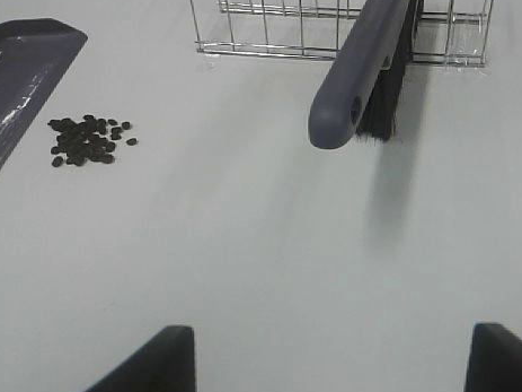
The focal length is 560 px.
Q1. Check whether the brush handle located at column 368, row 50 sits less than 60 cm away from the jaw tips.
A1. Yes.

